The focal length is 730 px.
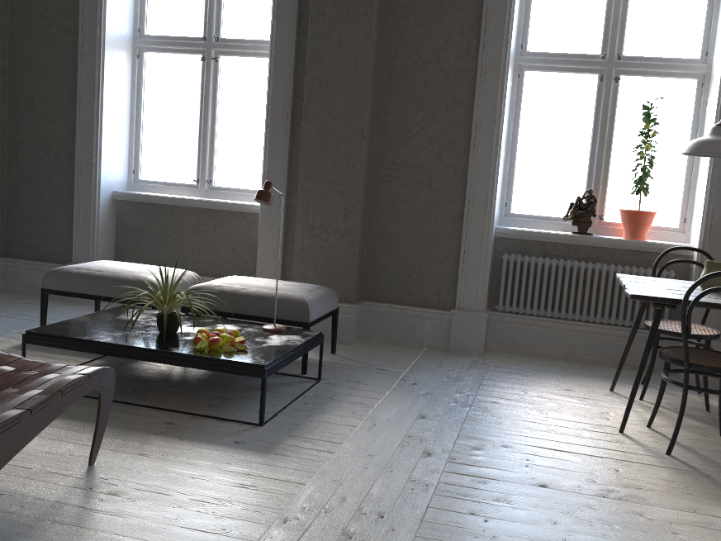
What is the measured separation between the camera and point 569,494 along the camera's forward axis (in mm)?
2914

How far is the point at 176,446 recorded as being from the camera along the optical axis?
3.16m

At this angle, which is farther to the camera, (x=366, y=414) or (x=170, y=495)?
(x=366, y=414)

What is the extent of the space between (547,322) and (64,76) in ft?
13.7

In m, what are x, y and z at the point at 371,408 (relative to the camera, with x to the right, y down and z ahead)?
(0.06, 0.72, 3.83)

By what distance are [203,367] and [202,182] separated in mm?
2813

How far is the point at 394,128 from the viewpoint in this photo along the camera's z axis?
5.16 metres

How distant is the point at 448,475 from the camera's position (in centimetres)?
304

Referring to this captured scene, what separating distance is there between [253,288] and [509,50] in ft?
7.65

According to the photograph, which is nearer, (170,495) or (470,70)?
(170,495)

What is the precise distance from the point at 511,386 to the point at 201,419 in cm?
190

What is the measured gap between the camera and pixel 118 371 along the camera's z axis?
13.7 ft

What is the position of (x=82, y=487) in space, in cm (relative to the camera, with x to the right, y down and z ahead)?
(-101, 79, 272)

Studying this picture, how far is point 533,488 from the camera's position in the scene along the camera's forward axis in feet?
9.68

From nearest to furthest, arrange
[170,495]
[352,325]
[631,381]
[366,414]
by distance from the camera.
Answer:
[170,495] < [366,414] < [631,381] < [352,325]

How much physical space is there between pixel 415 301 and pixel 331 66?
68.8 inches

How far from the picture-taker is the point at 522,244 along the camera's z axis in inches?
205

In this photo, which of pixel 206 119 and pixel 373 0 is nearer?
pixel 373 0

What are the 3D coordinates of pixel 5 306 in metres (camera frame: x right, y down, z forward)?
(-2.66, 0.27, 5.63)

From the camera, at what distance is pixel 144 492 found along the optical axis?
8.89 ft

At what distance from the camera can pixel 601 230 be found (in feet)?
17.1

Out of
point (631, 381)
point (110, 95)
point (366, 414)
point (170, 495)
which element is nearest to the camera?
point (170, 495)

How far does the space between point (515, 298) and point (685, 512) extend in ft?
8.13
